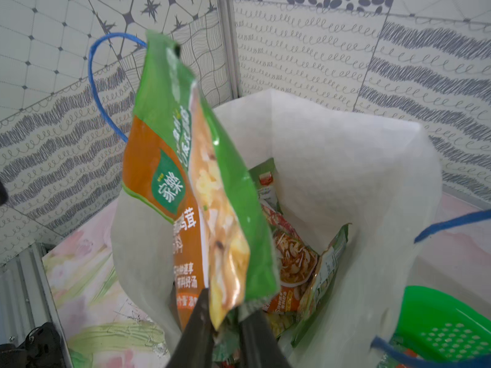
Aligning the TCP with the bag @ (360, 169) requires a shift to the right.
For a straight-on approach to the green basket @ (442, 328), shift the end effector 28.1 centimeters right and 19.1 centimeters down.
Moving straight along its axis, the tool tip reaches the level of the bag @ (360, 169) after 17.0 centimeters.
